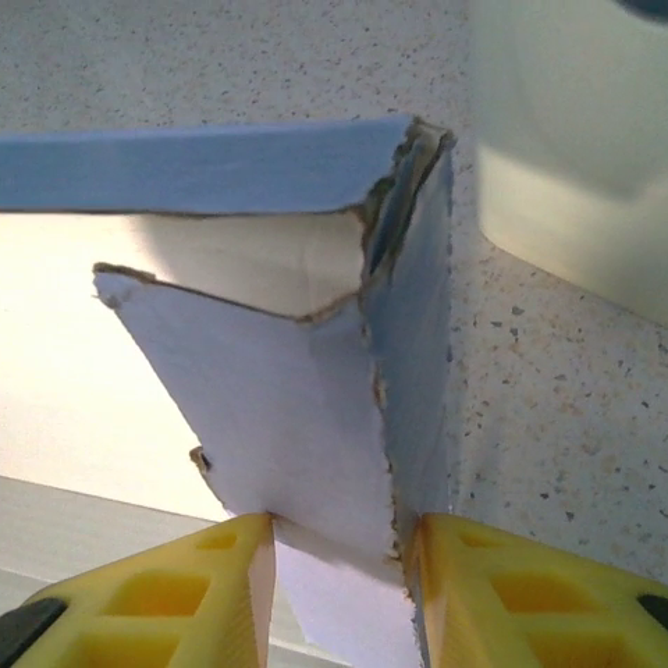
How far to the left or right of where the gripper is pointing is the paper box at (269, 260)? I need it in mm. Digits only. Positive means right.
-9
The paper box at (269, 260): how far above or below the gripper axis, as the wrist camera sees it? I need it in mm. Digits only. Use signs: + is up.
54
